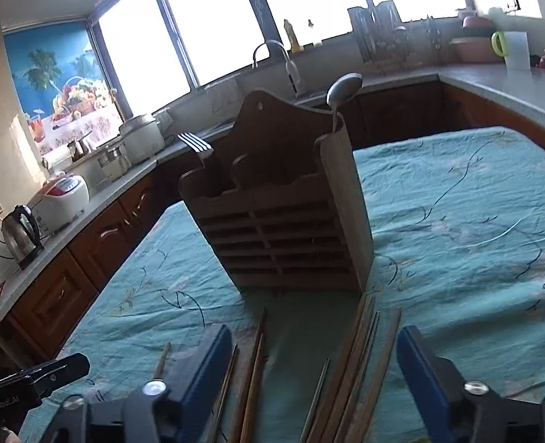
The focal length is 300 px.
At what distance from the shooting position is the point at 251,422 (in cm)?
17.8

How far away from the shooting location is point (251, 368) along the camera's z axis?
0.223 m

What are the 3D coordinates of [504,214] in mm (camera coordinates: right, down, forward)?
(244, -14, 248)

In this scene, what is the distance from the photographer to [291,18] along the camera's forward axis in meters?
1.531

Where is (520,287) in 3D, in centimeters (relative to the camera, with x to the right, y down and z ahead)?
(19.4, 4.8, 17.2)

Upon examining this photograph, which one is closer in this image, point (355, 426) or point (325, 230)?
point (355, 426)

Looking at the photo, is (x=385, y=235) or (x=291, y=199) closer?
(x=291, y=199)

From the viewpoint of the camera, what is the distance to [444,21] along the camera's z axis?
3.696 feet

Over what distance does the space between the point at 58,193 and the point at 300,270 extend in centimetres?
126.3

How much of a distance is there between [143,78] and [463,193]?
7.974ft

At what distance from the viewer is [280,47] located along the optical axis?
61.46 inches

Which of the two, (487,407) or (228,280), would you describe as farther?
(228,280)

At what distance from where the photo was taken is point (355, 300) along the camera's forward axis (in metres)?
0.246

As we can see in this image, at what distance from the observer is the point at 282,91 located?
1.688 m

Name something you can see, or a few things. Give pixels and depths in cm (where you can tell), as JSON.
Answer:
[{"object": "spoon", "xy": [344, 88], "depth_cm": 22.2}, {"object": "fork", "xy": [196, 142]}]

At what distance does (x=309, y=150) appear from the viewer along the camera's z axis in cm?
25.3

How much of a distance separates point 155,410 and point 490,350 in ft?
0.659

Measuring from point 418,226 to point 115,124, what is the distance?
2440 mm
